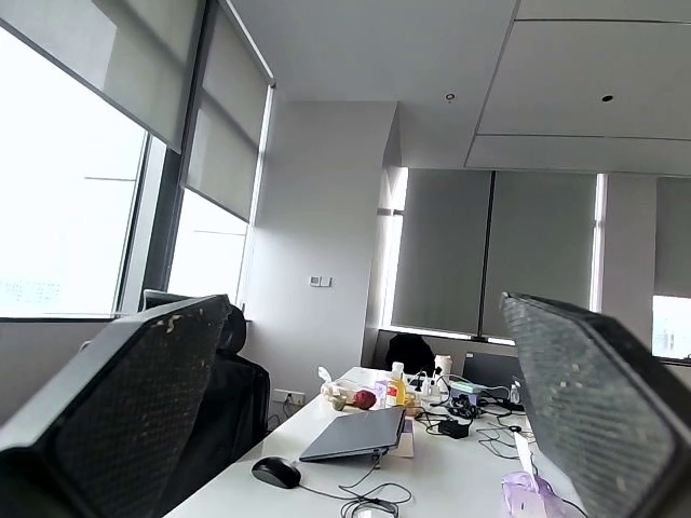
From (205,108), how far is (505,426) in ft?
7.49

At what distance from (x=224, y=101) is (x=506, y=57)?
70.06 inches

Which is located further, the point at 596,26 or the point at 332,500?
the point at 596,26

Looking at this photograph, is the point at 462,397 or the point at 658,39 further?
the point at 658,39

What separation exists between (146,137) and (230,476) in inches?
69.23

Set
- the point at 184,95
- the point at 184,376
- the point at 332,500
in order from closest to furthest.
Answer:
the point at 184,376 → the point at 332,500 → the point at 184,95

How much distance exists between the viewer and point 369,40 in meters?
1.99

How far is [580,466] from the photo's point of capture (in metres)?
0.06

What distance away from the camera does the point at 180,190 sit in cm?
185.3

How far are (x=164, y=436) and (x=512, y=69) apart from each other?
260.7 centimetres

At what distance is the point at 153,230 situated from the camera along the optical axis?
172.2 cm

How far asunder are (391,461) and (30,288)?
1.43 m

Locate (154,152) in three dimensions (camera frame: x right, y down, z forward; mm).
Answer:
(-1075, -683, 1746)

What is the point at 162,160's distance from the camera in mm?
1739

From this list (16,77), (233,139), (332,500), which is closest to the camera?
(332,500)

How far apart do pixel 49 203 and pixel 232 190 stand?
3.770 feet

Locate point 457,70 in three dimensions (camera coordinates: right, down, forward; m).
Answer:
(0.644, -1.361, 2.124)

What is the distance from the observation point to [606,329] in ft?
0.20

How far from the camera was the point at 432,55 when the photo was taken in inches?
80.12

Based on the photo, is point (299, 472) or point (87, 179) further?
point (87, 179)

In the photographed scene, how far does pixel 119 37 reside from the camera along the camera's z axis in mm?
1416

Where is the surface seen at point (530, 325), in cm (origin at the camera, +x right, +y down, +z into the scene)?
(4.2, 1.1, 7.9)

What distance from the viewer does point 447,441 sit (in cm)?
99.6
